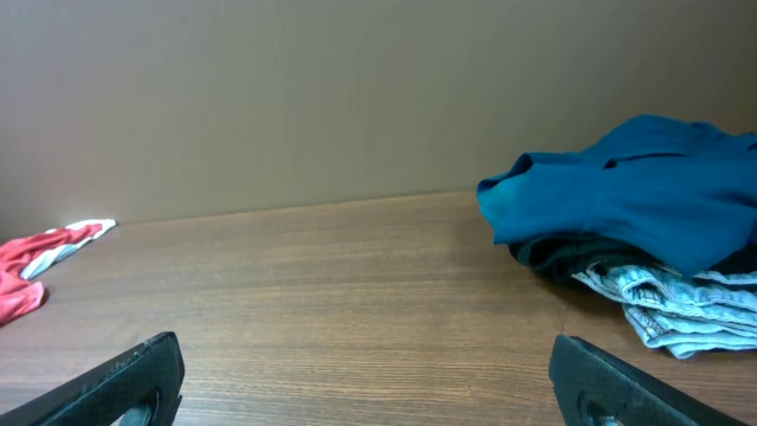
[INFO] the dark blue garment at pixel (655,191) side relative to gripper (left/right): right
[INFO] forward distance from fingertips along the approach axis to the dark blue garment at pixel (655,191): 219 mm
